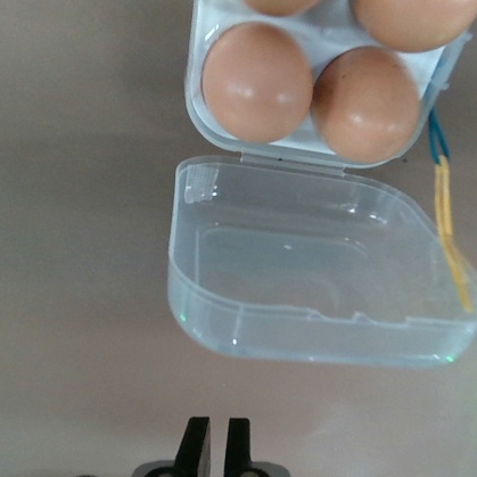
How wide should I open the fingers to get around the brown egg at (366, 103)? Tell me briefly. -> 4.0 cm
